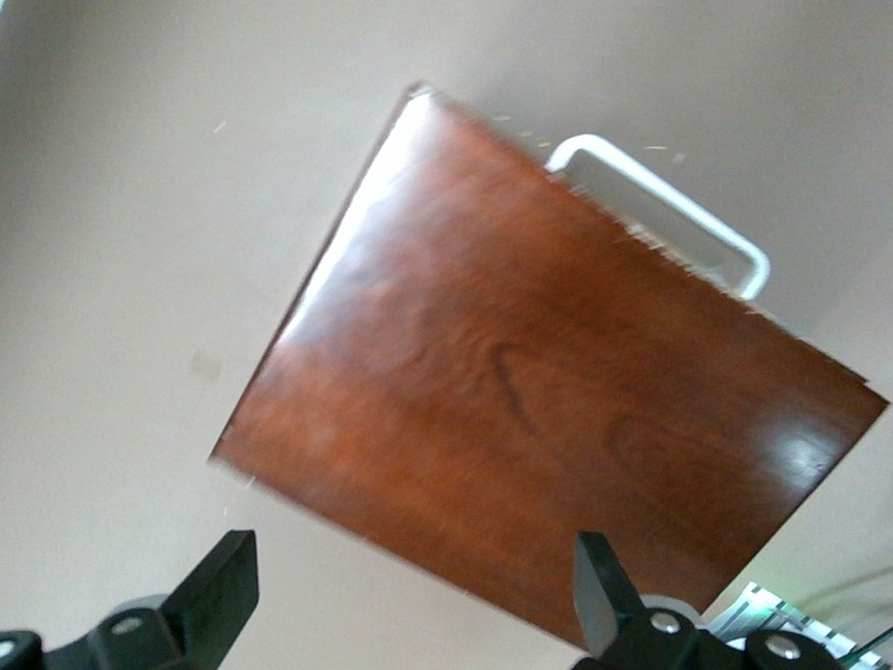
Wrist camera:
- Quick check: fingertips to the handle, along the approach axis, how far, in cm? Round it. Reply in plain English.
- The approach-axis offset between the TCP and the handle is 34 centimetres.
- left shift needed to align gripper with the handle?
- no
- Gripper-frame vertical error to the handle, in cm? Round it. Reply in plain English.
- In the end effector frame, the vertical misalignment between the approach axis and the handle is 21 centimetres up.
